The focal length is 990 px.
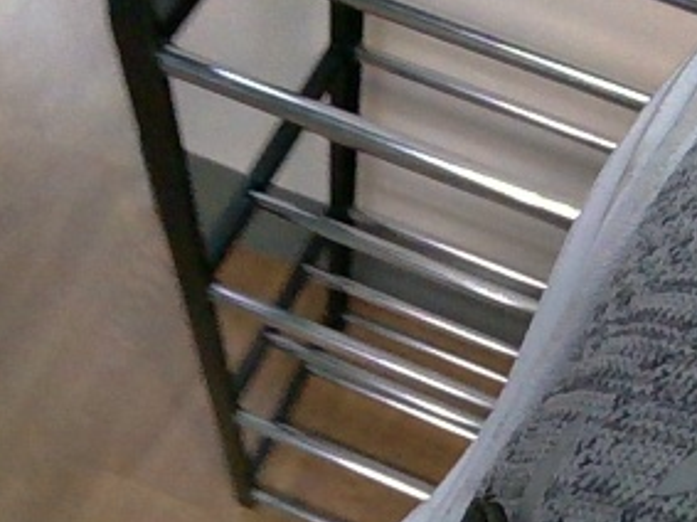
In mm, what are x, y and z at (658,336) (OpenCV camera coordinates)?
(31, 8, 97)

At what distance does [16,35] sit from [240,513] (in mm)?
550

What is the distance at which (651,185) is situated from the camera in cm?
13.6

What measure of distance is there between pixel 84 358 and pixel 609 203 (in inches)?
28.62

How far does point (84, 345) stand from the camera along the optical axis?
0.824 meters

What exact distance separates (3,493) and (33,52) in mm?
456

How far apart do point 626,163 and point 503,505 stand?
68 mm

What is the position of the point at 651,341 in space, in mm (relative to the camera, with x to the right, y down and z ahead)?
(31, 8, 97)

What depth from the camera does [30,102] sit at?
96.7 centimetres

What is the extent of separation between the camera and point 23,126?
951 mm

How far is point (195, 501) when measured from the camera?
0.754 metres

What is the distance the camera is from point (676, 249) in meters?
0.105

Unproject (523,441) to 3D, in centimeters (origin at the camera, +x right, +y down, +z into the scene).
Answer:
(1.9, 1.9, 10.3)

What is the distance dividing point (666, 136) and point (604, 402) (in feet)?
0.195

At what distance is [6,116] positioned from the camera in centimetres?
95.6

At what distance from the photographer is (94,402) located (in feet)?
2.613

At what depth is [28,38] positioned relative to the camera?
1.012 m
